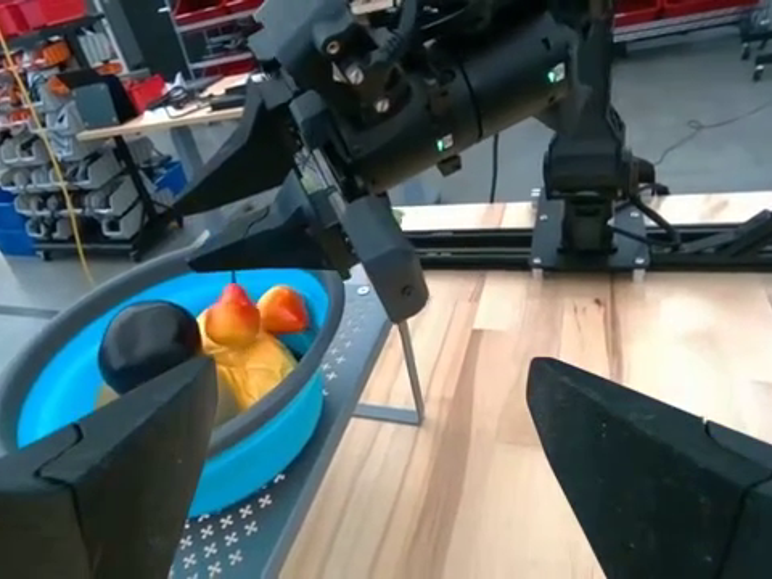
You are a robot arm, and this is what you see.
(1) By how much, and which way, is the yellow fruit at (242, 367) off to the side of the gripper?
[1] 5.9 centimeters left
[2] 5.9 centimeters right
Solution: 1
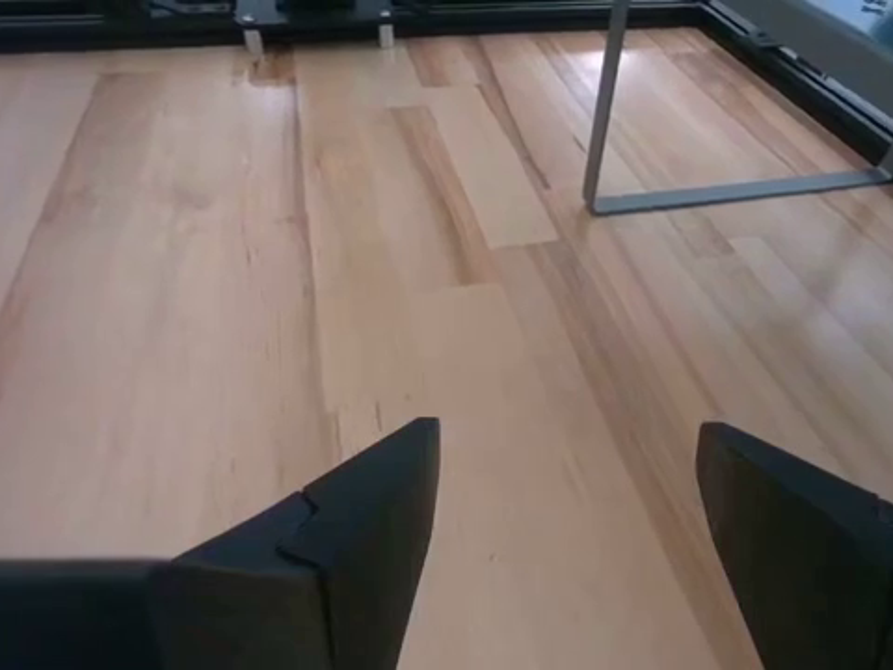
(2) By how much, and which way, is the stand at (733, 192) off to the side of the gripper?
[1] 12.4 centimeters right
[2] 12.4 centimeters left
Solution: 1
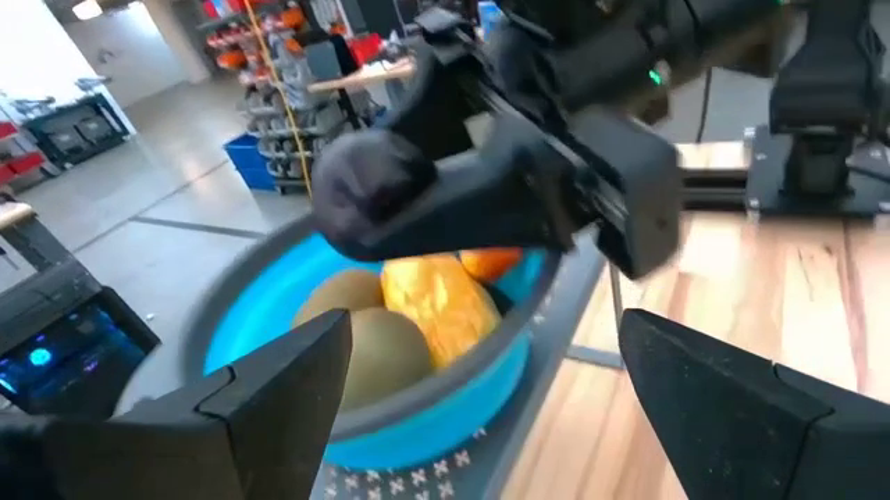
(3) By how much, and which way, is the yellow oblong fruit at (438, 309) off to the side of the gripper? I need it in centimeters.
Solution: 1.6 centimeters left.
